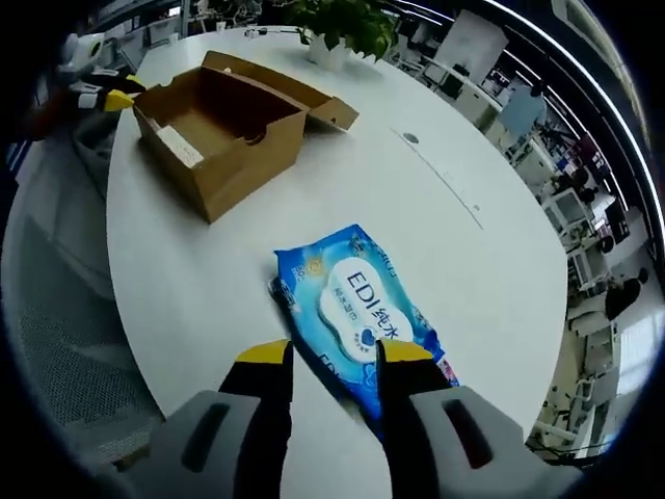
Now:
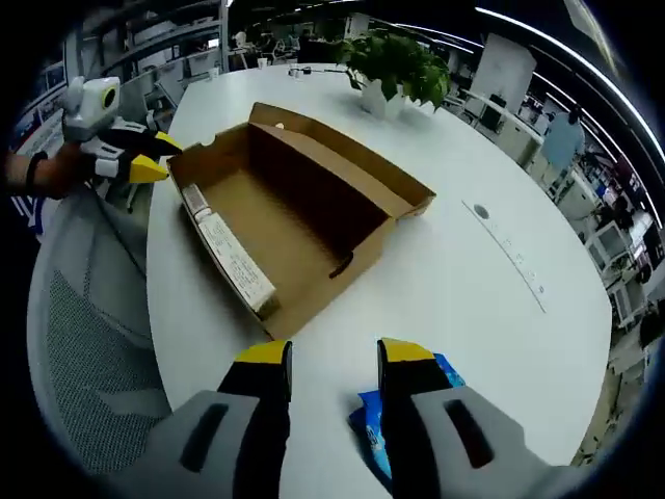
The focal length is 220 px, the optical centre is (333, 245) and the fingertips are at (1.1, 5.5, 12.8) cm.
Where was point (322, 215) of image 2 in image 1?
[254, 127]
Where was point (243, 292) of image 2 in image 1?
[185, 162]
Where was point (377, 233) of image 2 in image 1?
[291, 123]
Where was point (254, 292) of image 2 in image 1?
[192, 161]
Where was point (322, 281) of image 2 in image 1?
[241, 147]
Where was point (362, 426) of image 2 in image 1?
[278, 287]
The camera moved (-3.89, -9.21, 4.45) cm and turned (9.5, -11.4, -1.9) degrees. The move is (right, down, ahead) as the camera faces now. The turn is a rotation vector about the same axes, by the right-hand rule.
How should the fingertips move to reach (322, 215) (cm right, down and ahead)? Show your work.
Same point in image 1: (254, 127)
Lens distortion: too large to triangulate
Depth by eye: about 29.0 cm
Right of the camera = (x - centre x) * depth / focal length = (322 - 333) * 29.0 / 220 = -1.4 cm
Down from the camera = (y - centre y) * depth / focal length = (215 - 245) * 29.0 / 220 = -4.0 cm
From the fingertips = (right, down, depth) - fingertips = (-1.4, -4.0, 29.0) - (1.1, 5.5, 12.8) = (-2.5, -9.5, 16.2) cm
Would closing now pinch that exact spot? no
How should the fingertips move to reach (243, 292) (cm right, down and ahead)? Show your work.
Same point in image 1: (185, 162)
Lens distortion: too large to triangulate
Depth by eye: about 17.2 cm
Right of the camera: about -7.6 cm
Down from the camera: about 3.9 cm
From the fingertips = (right, down, depth) - fingertips = (-7.6, 3.9, 17.2) - (1.1, 5.5, 12.8) = (-8.7, -1.6, 4.4) cm
Would closing now pinch that exact spot? no
